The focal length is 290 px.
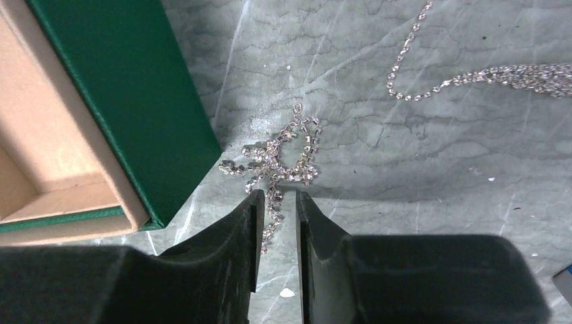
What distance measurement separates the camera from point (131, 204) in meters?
0.094

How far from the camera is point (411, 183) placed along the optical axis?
0.475 ft

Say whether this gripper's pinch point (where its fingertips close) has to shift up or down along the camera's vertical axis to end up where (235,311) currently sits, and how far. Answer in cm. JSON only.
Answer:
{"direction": "down", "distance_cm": 1.9}

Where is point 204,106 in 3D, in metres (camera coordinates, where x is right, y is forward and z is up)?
(-0.042, 0.142, 0.026)

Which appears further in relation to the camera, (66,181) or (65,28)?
(66,181)

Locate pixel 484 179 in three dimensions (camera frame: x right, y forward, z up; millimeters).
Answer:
(92, 138, -9)

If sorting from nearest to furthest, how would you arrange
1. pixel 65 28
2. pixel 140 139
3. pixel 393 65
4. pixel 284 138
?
pixel 65 28, pixel 140 139, pixel 393 65, pixel 284 138

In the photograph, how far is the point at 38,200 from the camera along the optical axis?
4.70 inches

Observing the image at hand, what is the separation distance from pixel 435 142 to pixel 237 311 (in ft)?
0.358

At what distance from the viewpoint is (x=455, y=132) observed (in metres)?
0.129

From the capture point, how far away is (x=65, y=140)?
0.111 metres

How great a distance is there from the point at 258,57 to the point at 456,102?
0.285 feet

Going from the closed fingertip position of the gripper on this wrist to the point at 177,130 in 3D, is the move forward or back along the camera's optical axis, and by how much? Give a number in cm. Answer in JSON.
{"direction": "back", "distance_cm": 3.1}

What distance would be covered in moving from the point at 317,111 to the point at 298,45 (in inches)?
1.16

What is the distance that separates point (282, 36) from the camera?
0.397 feet

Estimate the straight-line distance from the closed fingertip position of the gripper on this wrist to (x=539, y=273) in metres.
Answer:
0.149

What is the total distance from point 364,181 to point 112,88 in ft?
0.375

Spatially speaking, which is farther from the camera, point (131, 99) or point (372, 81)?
point (372, 81)

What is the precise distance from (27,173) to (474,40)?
0.188 meters

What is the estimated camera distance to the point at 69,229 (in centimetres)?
10.7

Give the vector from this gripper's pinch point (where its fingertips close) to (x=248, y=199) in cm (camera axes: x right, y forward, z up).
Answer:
(-1.3, -2.3, 0.2)

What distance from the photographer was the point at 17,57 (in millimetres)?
96

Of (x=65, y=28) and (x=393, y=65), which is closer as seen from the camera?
(x=65, y=28)

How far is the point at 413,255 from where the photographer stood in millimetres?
32

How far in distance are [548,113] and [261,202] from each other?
12.7cm

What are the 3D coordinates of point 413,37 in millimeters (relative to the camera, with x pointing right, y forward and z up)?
(48, 114, 48)

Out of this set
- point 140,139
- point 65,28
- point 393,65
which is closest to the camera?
point 65,28
